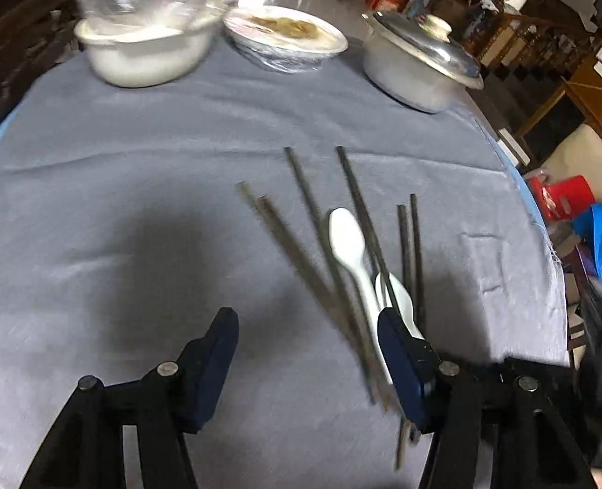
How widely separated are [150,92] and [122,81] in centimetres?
4.1

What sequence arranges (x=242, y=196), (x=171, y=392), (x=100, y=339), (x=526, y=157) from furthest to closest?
1. (x=526, y=157)
2. (x=242, y=196)
3. (x=100, y=339)
4. (x=171, y=392)

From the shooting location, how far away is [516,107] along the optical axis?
6.192ft

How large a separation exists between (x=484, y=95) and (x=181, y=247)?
2942 mm

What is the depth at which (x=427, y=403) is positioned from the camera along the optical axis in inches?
2.69

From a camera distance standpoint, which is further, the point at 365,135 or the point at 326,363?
the point at 365,135

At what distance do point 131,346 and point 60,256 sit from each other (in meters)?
0.094

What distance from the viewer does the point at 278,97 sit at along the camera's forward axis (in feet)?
1.004

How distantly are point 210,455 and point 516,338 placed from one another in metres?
0.330

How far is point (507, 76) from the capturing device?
2160 mm

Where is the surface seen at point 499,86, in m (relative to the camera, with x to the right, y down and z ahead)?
(2.036, -1.618, 2.069)

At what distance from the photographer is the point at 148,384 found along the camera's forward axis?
0.068 m

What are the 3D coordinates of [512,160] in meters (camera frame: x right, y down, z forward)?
(1.451, -0.569, 1.505)

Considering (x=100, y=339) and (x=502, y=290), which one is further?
(x=502, y=290)

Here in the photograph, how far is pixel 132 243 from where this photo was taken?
0.188 metres

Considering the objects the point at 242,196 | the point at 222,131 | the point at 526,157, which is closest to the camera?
the point at 242,196

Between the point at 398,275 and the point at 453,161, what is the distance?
0.744 feet

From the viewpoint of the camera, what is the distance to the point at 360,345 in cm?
20.4

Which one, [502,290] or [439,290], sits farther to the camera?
[502,290]

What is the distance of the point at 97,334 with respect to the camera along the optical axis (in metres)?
0.153

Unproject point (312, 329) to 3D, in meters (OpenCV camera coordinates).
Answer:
(0.008, 0.062, 0.200)

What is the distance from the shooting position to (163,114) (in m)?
0.250

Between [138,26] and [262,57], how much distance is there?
0.182 m
